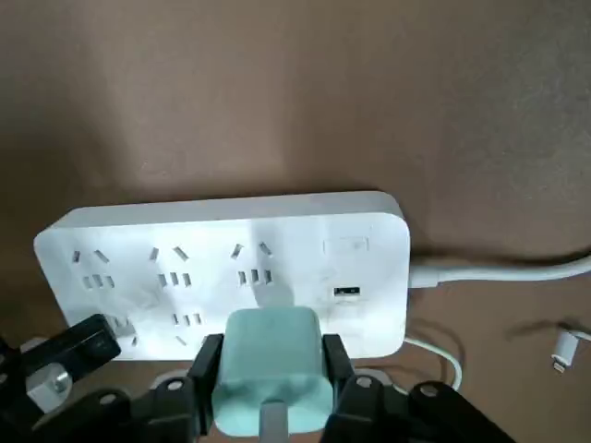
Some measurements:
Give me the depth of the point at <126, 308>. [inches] 7.3 in
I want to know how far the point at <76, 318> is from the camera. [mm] 192 mm
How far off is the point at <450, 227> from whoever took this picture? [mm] 188 mm
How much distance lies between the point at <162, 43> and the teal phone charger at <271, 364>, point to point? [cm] 14.1 cm
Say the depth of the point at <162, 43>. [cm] 15.6 cm
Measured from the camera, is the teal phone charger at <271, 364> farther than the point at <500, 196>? Nope
